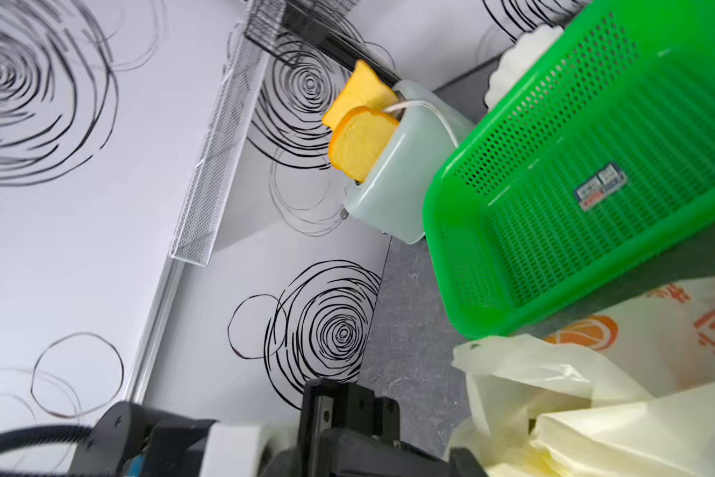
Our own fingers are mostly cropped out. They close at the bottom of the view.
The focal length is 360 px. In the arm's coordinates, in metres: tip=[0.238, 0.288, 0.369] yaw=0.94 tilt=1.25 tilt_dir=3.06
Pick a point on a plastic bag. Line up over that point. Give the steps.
Plastic bag: pixel (691, 451)
Where the gripper would land: (575, 466)
Gap right in the picture: about 0.034 m
Gap up in the picture: about 0.005 m
Picture right, in the arm's axes = (cos(yaw), sin(yaw)) = (cos(0.94), sin(0.94)) = (0.590, 0.808)
Picture up, in the arm's axes = (-sin(yaw), cos(yaw)) = (-0.808, 0.590)
Move = gap right * picture right + gap up * picture up = 0.034 * (0.590, 0.808) + 0.005 * (-0.808, 0.590) = (0.016, 0.030) m
Target = tip + move = (0.238, 0.288) + (0.016, 0.030) = (0.254, 0.318) m
Length of the move = sqrt(0.016^2 + 0.030^2) = 0.034 m
Lined up already (within 0.02 m)? 0.034 >= 0.02, so no
